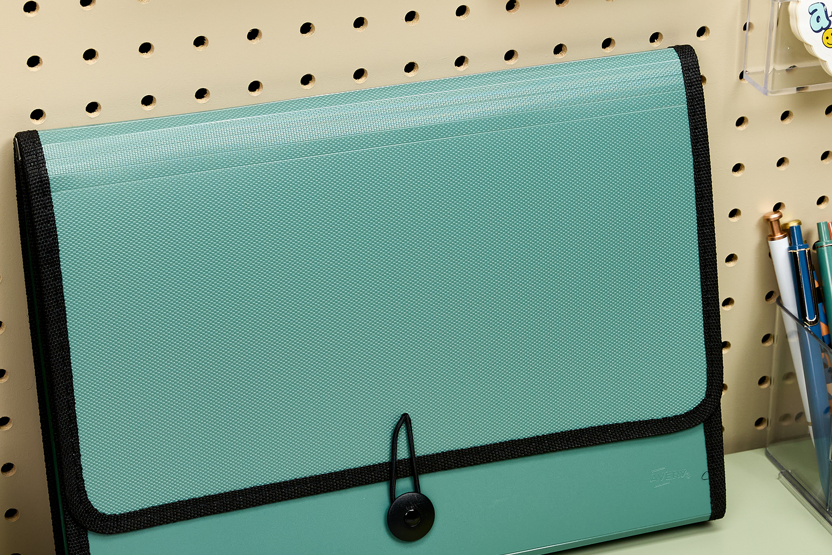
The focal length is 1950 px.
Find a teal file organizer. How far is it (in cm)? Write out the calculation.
Pixel: (367, 325)
Endpoints: (44, 418), (714, 247)
Size in pixels = sqrt((714 - 44)**2 + (418 - 247)**2) = 691 px
True size ~ 32.4 cm
Depth = focal length * true size / size in pixels = 1950 * 32.4 / 691 = 91.4 cm
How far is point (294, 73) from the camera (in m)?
0.922
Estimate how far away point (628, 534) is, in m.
0.992
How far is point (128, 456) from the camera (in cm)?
89.1
